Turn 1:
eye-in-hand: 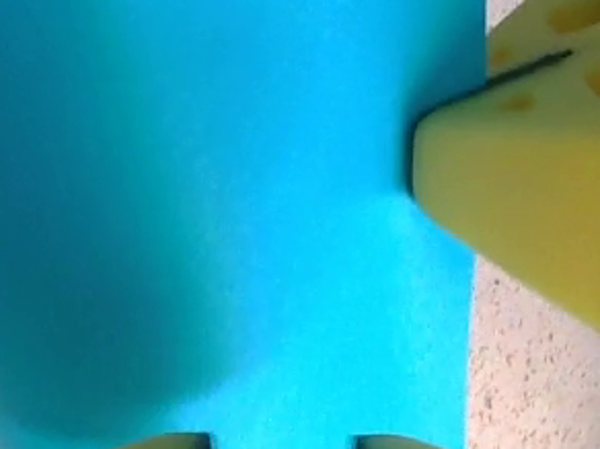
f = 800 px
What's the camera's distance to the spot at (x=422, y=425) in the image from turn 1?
Roughly 13.5 centimetres.

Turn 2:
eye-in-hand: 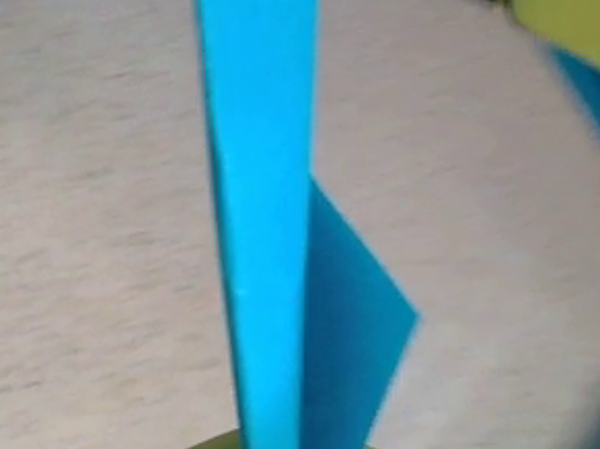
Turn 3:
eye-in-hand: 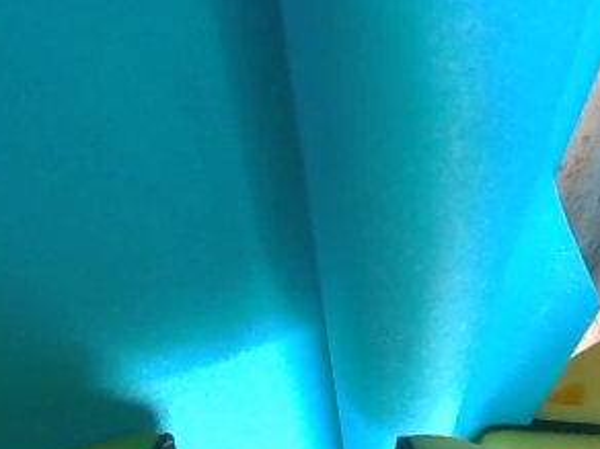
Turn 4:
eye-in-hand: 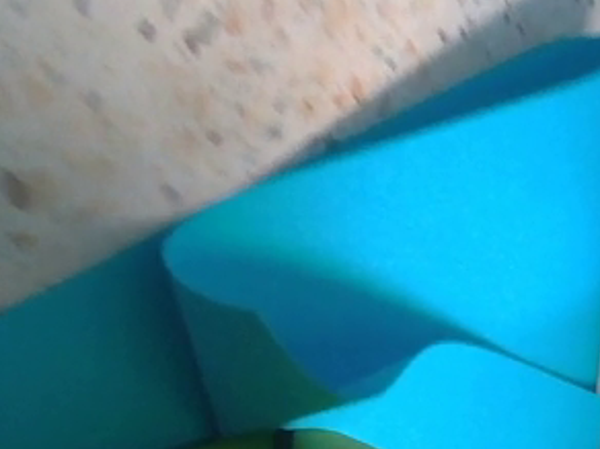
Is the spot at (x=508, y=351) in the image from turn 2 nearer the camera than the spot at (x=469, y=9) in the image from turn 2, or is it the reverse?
The spot at (x=508, y=351) in the image from turn 2 is the nearer one.

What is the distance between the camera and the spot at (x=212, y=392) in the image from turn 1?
It's 10.8 centimetres away.

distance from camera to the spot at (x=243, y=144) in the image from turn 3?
Close to 7.9 centimetres.

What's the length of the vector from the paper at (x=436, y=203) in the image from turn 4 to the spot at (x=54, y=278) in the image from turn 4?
I get 4.8 centimetres.

